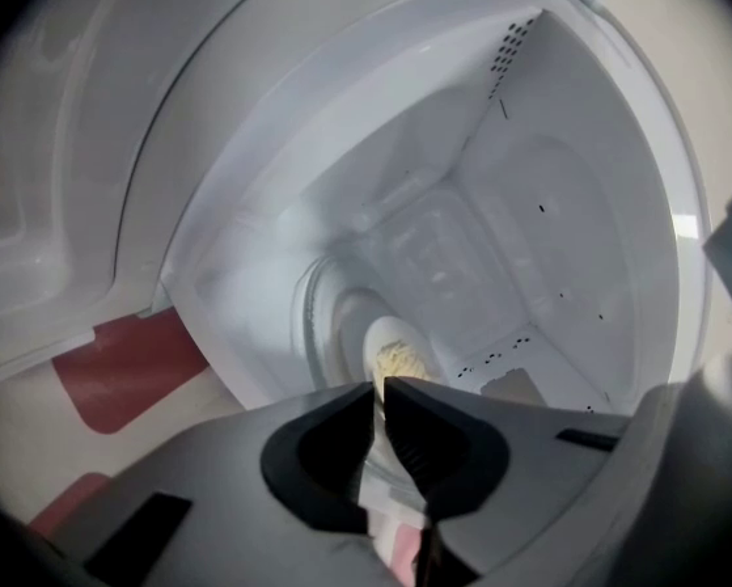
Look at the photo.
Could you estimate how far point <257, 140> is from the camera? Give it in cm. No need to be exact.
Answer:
It's 4 cm away.
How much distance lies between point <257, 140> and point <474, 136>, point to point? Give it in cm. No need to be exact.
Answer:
Just about 17 cm.
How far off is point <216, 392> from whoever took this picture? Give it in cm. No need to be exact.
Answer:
The camera is 9 cm from point <216, 392>.
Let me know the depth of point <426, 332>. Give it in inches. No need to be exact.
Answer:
It's 13 in away.
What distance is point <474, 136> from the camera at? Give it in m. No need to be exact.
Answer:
The camera is 0.12 m from point <474, 136>.
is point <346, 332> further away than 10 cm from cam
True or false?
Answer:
true
